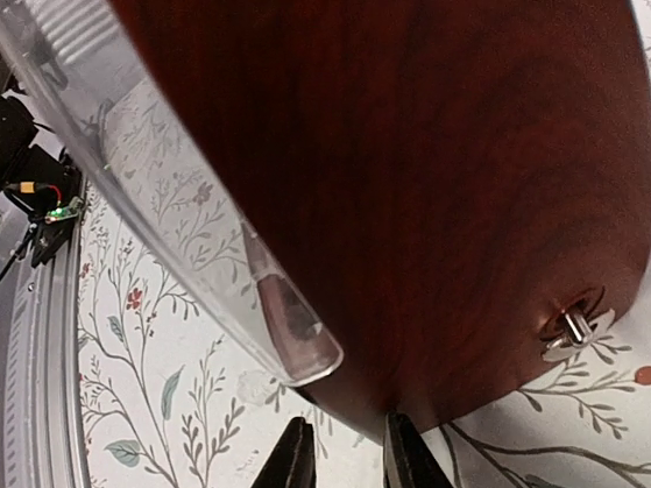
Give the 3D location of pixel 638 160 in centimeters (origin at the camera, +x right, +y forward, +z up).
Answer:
(6.1, 5.9, 1.6)

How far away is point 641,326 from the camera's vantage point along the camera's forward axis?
9.6 cm

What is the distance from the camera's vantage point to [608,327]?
10.1cm

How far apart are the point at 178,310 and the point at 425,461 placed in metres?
0.163

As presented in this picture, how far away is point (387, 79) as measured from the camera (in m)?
0.044

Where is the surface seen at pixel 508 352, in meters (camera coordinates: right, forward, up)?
(0.045, 0.088, -0.027)

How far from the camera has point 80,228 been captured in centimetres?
32.5

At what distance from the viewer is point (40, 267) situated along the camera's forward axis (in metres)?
0.335

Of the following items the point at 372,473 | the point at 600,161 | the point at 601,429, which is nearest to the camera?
the point at 600,161

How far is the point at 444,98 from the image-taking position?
1.84 inches

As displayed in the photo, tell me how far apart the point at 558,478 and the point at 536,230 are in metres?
0.082

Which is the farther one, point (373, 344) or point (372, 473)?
point (372, 473)

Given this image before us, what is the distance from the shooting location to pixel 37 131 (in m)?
0.345

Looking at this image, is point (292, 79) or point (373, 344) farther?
point (373, 344)

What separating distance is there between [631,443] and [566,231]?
0.254 feet

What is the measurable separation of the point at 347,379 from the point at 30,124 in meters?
0.430

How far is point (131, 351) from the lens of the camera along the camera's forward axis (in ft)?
0.671

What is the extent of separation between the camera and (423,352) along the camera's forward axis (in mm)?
78

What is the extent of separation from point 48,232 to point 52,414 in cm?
21.1

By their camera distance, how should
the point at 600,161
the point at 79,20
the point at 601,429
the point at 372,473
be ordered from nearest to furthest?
1. the point at 79,20
2. the point at 600,161
3. the point at 601,429
4. the point at 372,473

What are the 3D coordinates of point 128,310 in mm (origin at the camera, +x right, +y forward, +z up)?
(-122, 223, -42)

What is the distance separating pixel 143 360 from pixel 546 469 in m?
0.193

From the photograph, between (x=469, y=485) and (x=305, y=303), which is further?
(x=469, y=485)
